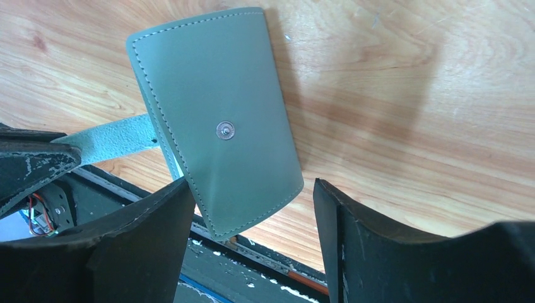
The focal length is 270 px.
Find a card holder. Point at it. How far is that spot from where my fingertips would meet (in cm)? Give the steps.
Where the fingertips would meet: at (253, 182), depth ≈ 14.9 cm
Card holder: at (203, 62), depth ≈ 12.6 cm
Ahead = object depth − fingertip depth = 12.6 − 14.9 = -2.3 cm
Right of the fingertips ≈ -2.3 cm
Down from the fingertips ≈ -5.9 cm
Total distance = √(ahead² + right² + down²) = √((-2.3)² + (-2.3)² + (-5.9)²) = 6.7 cm
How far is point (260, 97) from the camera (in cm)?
14.3
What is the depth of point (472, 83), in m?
0.124
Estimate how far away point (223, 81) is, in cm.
13.1
